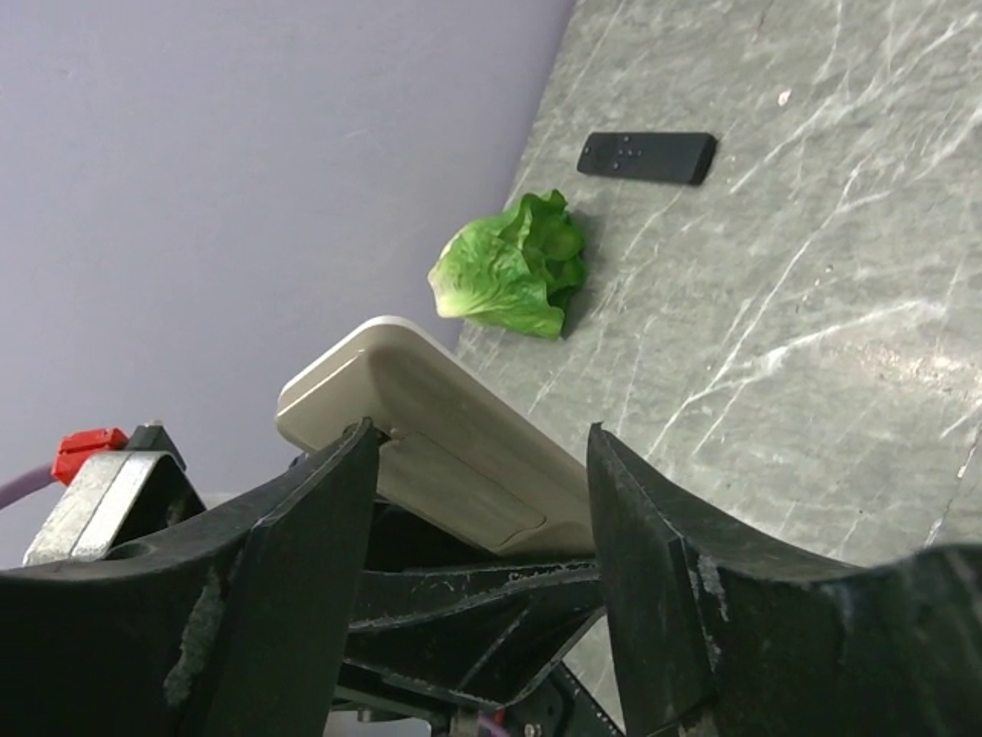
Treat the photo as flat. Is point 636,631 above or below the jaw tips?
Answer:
below
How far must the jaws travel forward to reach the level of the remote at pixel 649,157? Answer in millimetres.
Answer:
358 millimetres
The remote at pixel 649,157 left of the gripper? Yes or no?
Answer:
no
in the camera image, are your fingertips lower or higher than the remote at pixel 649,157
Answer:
lower
